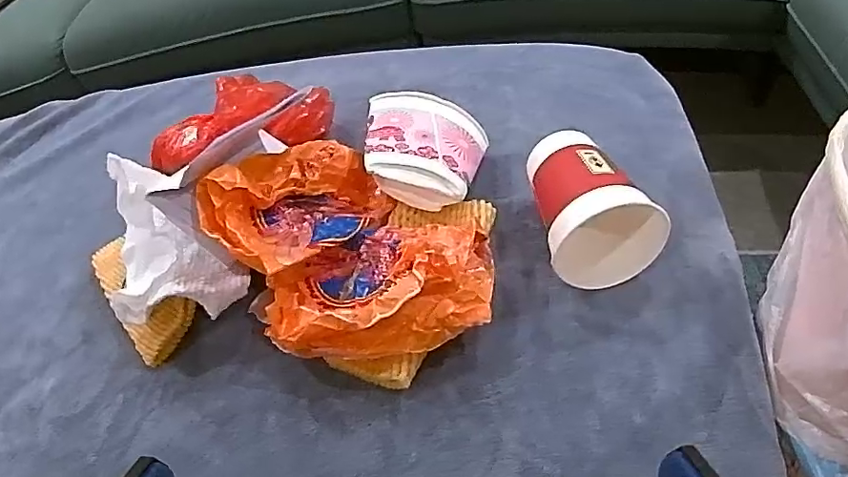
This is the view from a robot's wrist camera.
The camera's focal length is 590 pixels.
Q1. Find the pink-patterned paper bowl at (x=425, y=147) in the image. Is the red paper cup to the right or left of it?
A1. right

Q2. Looking at the gripper camera image, is the pink-patterned paper bowl at (x=425, y=147) wider than 170 millimetres? Write 1 for yes and 0 for no.
A2. 0

